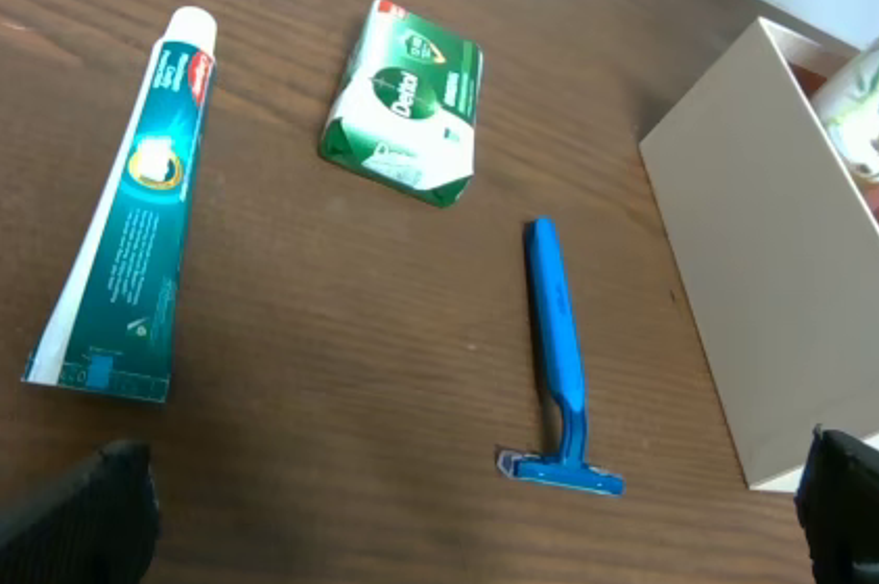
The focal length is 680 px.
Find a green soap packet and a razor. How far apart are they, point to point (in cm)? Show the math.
Green soap packet: pixel (397, 138), depth: about 25.4 cm
Razor: pixel (558, 470), depth: about 21.7 cm
Difference across the image: about 12.4 cm
Depth difference = 25.4 - 21.7 = 3.7 cm
Straight-line distance = sqrt(difference across the image^2 + depth difference^2) = sqrt(12.4^2 + 3.7^2) = 12.9 cm
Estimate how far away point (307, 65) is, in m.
0.293
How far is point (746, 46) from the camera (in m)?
0.316
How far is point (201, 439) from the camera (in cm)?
18.4
